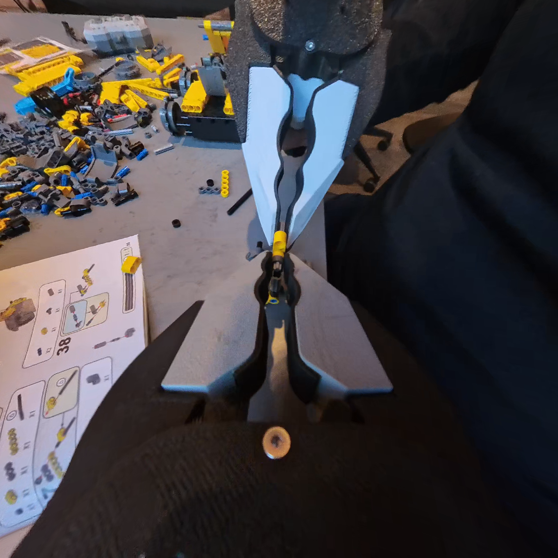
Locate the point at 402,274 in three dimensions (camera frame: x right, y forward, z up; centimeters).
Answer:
(8.3, 15.8, 0.3)

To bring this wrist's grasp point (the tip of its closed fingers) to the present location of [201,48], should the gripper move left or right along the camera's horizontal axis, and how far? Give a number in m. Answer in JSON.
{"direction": "left", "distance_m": 0.143}

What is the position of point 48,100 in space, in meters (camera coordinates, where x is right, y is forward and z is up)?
(-0.289, 0.295, 0.224)

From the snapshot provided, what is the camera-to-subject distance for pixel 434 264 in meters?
0.139

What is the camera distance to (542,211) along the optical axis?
3.74 inches

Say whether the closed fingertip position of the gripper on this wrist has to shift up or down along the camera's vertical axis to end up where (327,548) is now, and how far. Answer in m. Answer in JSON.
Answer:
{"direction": "down", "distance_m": 0.058}

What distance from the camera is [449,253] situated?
128mm

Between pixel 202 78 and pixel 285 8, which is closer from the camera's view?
pixel 285 8

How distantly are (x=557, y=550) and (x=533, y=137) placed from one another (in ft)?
0.674

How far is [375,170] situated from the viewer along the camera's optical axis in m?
1.188

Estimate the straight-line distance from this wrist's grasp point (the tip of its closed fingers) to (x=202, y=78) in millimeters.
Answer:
239

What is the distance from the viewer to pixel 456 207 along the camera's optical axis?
0.128 metres

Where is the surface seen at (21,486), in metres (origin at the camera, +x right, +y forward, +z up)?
(-0.132, 0.120, -0.106)

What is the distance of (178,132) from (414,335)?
33.5cm

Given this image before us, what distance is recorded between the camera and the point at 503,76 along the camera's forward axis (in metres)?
0.116

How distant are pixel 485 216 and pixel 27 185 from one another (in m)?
0.392

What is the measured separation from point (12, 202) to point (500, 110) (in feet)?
1.288

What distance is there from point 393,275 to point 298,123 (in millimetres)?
128

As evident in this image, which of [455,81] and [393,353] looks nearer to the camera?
[393,353]

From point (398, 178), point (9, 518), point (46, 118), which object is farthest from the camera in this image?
point (46, 118)

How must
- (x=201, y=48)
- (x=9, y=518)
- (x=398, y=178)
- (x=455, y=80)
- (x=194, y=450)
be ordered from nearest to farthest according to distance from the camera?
1. (x=194, y=450)
2. (x=9, y=518)
3. (x=398, y=178)
4. (x=455, y=80)
5. (x=201, y=48)

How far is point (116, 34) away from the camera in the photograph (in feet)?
1.295

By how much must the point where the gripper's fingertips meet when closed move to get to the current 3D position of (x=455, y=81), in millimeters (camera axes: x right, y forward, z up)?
(191, 100, 198)

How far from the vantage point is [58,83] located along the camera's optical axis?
34.3 cm

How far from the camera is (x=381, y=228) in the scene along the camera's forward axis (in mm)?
180

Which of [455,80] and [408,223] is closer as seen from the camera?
[408,223]

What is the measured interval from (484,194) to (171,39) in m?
0.624
